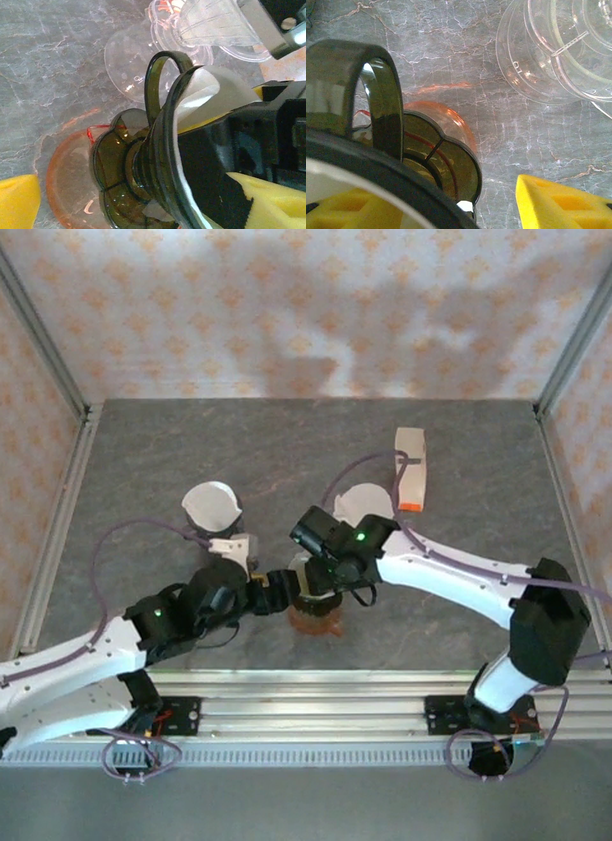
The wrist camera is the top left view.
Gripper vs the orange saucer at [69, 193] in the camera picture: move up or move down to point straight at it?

down

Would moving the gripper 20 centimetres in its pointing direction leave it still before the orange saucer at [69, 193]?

no

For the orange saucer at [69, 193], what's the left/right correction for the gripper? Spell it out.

six centimetres to the left

